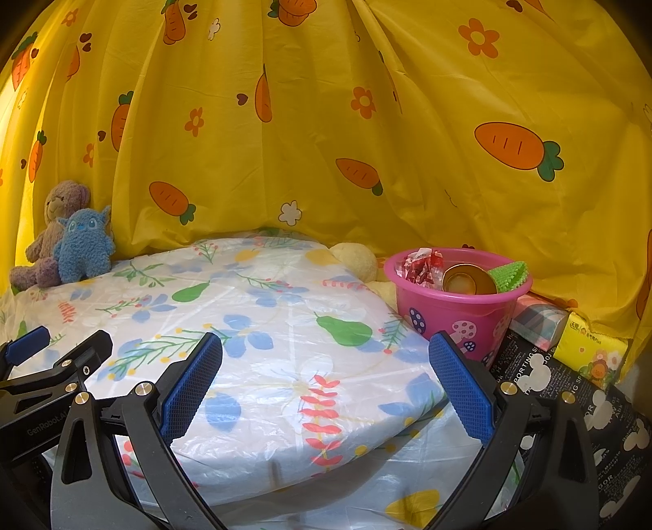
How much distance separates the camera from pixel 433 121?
415 millimetres

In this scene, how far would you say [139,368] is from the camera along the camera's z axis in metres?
0.222

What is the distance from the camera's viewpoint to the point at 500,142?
311 mm

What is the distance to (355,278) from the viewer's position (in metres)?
0.494

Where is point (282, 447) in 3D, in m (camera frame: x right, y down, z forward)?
(-0.034, 0.145, 0.163)

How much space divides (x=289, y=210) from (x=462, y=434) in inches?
23.43

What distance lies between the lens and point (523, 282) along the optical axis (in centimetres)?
25.8

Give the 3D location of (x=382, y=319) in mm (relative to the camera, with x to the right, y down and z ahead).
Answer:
(84, 75, 349)

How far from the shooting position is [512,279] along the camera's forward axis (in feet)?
0.856

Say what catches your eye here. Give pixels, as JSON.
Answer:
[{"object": "checked packet", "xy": [538, 322]}, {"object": "yellow tissue pack", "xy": [591, 351]}]

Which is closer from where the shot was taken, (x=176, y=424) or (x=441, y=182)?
(x=176, y=424)

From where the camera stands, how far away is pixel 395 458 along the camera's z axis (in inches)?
7.98

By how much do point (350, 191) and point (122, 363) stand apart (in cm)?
69.4

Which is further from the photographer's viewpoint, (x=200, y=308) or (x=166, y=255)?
(x=166, y=255)

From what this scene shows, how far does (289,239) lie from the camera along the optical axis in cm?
66.9

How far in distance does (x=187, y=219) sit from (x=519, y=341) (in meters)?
0.857

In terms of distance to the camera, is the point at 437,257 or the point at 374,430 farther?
the point at 437,257

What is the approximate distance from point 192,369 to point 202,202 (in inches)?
25.17
